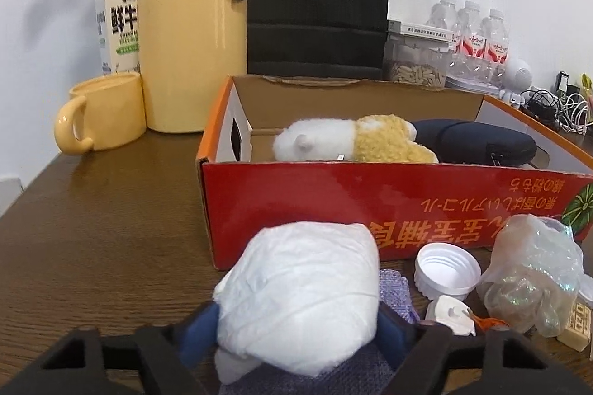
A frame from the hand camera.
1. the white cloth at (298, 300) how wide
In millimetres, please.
Looks like 64 millimetres.
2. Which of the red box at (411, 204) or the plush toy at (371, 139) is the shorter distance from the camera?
Going with the red box.
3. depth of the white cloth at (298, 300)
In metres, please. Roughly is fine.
0.12 metres.
